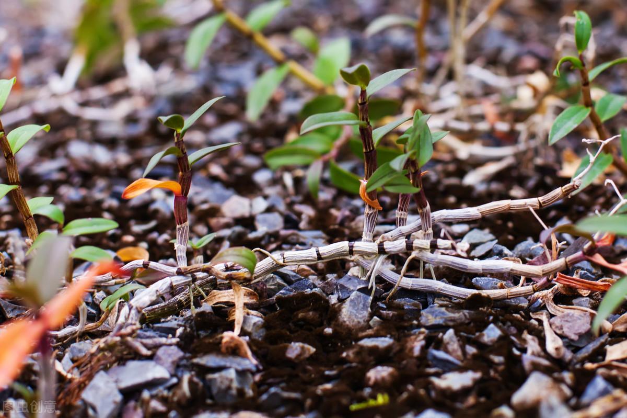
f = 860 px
How wide should I open the fingers to get around the plant growing in gravel at (183, 173), in metres? Leave out the unit. 0.028
The green leaf at (48, 268): how wide, in metres? Leave out the unit. 0.009
What is the length of the small stone at (224, 362) at its widest or tallest, whichever is longer, in metres? Leave out the unit. 0.017
what length is the plant growing in gravel at (183, 173)
Answer in metres. Leave out the unit. 0.045
Depth reading at the plant growing in gravel at (183, 173), in metres? Leave out the unit. 0.246
So how long's the orange leaf at (73, 295), in metres? Leave out the unit. 0.021
which of the green leaf at (48, 268) and the small stone at (224, 362) does the camera see from farther away small stone
